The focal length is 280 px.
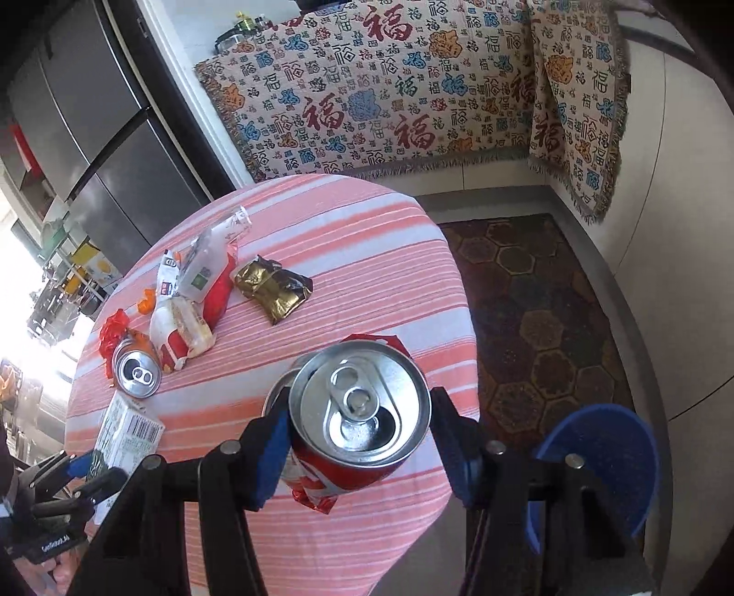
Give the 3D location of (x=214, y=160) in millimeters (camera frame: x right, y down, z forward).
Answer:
(-464, -490, 695)

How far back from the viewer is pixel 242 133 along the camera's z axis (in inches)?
26.54

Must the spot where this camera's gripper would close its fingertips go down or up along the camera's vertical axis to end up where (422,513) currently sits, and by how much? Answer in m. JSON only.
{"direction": "down", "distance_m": 0.067}

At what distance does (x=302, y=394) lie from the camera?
0.101 metres

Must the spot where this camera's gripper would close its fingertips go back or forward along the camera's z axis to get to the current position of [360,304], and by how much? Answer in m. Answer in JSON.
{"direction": "forward", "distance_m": 0.085}

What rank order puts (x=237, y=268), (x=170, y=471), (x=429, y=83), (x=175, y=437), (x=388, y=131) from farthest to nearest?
(x=388, y=131)
(x=429, y=83)
(x=237, y=268)
(x=175, y=437)
(x=170, y=471)

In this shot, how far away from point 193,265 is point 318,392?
0.214 meters

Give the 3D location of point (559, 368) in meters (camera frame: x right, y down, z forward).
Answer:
(0.465, 0.121, 0.542)

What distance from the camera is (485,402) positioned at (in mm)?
556

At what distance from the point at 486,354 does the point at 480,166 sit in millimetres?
586

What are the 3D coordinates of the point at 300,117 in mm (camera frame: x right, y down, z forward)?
(-177, -571, 644)

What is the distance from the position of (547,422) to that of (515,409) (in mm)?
85

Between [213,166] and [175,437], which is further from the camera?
[213,166]

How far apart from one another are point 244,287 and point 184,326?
6.9cm

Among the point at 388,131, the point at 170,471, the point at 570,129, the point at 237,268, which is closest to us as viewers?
the point at 170,471

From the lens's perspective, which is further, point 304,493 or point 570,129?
point 570,129

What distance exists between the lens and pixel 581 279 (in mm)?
647

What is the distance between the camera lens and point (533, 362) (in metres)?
0.572

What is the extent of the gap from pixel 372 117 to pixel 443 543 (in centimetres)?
103.5

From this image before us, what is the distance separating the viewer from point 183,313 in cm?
22.6

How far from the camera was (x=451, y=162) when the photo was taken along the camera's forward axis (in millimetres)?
749

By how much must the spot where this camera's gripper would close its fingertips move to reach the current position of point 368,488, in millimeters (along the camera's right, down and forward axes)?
(2, 58, 6)

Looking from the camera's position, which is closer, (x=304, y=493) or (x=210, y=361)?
(x=304, y=493)

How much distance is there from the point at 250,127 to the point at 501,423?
1029mm

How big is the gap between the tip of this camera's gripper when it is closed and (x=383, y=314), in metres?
0.085

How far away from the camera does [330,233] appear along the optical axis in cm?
27.9

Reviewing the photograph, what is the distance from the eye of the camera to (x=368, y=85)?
564 mm
